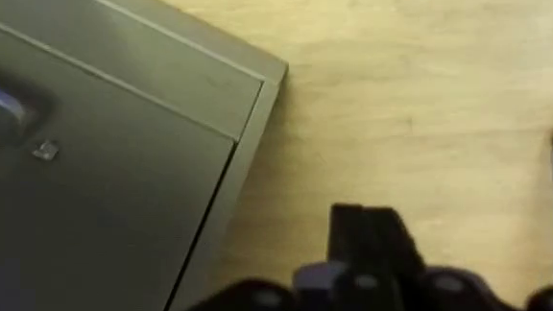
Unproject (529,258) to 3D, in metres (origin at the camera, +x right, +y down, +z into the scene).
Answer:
(0.246, 0.102, 0.706)

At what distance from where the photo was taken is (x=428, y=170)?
0.673 m

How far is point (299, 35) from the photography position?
0.620 meters

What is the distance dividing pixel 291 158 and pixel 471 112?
174 mm

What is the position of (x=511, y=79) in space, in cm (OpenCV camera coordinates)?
(19.2, -6.2, 60.0)

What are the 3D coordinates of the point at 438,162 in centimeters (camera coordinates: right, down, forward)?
(14.8, 0.7, 66.4)

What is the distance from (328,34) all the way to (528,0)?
0.157 m

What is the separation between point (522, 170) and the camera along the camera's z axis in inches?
25.61

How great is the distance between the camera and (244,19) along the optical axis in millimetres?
622

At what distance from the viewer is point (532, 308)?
0.126 metres

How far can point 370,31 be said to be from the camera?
0.602m

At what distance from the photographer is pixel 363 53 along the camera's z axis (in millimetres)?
615

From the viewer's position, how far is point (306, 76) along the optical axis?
0.640 metres

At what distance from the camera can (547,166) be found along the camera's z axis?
643mm

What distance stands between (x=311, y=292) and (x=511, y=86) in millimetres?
516
